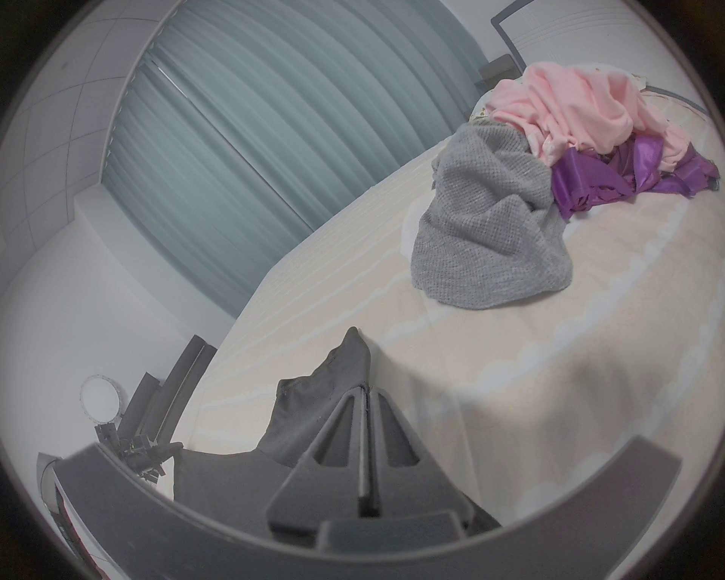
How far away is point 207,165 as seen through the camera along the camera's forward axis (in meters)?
1.14

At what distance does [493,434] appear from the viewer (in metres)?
0.08

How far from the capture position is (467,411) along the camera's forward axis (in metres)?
0.10

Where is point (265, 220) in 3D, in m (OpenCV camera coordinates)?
(-0.772, -0.558, 1.424)

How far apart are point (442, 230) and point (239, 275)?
6.949 ft

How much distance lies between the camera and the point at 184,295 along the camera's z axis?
1835 millimetres

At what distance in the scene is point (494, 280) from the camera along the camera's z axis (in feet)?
0.41

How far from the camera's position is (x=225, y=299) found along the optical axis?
206.9cm

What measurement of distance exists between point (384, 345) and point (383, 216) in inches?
14.29

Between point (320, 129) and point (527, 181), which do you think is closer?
point (527, 181)

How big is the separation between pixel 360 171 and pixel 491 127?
1251 millimetres

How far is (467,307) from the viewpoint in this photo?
0.456ft

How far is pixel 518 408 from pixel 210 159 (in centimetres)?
196.3

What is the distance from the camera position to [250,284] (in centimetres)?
187.6

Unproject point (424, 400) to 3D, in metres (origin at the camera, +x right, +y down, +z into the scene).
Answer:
(0.044, 0.078, 0.123)

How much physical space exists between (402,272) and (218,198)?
1.82 m

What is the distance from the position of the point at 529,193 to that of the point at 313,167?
1.38m

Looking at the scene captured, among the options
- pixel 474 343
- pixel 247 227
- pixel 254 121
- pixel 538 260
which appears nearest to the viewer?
pixel 538 260

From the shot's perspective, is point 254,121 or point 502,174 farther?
point 254,121

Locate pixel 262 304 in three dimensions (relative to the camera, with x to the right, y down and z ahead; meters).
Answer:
(-0.373, 0.056, 0.683)

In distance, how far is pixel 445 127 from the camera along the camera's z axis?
3.199 feet

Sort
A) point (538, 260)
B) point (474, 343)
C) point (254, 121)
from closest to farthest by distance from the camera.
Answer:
1. point (538, 260)
2. point (474, 343)
3. point (254, 121)
